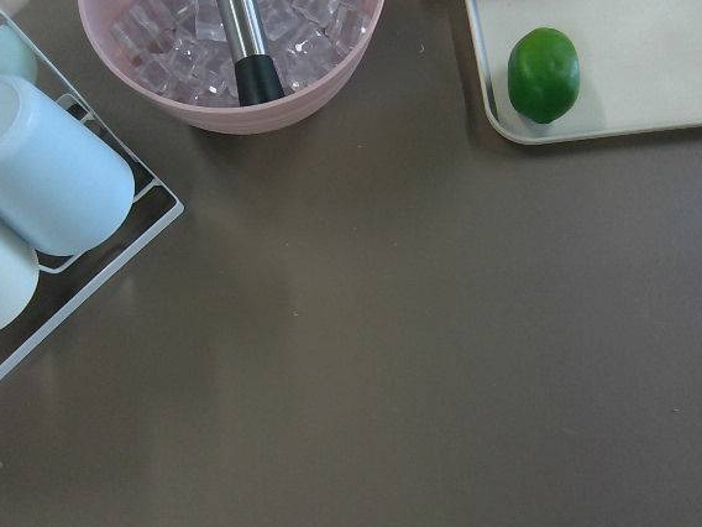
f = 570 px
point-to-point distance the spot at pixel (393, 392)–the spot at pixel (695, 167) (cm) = 28.4
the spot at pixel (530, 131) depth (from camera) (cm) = 44.0
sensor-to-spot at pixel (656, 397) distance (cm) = 39.7
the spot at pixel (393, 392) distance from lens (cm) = 39.6
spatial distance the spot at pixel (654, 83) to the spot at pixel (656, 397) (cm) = 24.0
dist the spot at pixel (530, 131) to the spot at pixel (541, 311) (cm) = 13.6
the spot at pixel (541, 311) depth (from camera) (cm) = 41.1
